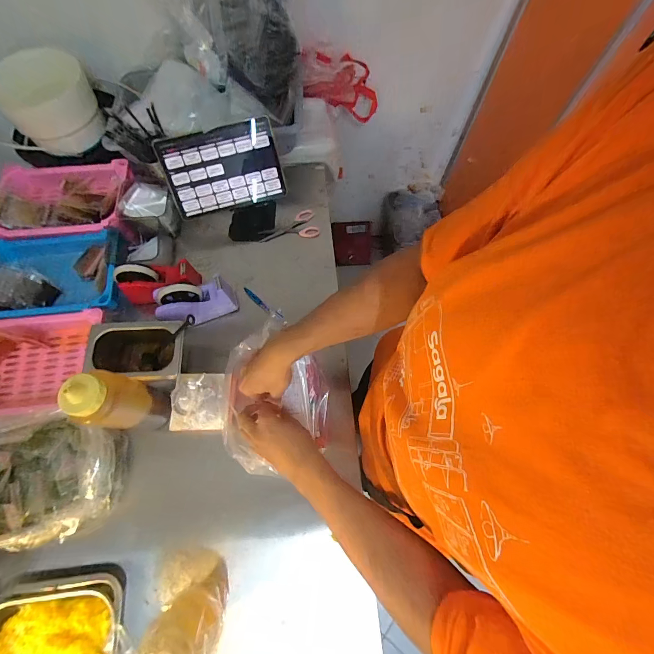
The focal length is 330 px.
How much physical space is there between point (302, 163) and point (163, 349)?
0.597 m

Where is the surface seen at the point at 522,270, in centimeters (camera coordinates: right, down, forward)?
(12.6, -3.6, 20.9)

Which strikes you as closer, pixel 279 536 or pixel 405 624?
pixel 405 624

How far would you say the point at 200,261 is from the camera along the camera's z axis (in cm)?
83.1

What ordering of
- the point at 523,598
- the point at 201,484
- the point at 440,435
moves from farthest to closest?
the point at 201,484, the point at 440,435, the point at 523,598

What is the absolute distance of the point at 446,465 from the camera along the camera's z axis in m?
0.253

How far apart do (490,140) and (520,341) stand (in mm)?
1188

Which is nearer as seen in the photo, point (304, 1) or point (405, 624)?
point (405, 624)

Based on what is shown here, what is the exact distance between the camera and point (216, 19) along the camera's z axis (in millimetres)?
679

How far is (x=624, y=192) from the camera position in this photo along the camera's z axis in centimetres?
17.3

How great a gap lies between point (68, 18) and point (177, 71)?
366 mm

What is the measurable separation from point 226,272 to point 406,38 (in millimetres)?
760

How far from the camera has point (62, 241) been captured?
0.725 metres

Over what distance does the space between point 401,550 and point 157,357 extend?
1.899 ft

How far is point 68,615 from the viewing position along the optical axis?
0.511 metres

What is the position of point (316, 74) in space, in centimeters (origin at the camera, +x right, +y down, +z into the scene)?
(-2.7, -61.6, 79.6)

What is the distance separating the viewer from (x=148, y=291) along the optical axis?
69.1 centimetres

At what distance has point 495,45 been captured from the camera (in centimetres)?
87.1

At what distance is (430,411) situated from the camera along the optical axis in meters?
0.292

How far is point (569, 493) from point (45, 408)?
0.760m

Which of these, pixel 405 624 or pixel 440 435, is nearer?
pixel 440 435

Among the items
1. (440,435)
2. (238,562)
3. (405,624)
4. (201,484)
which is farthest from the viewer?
(201,484)

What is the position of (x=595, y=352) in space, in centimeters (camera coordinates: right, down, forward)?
(13.2, 1.3, 16.0)
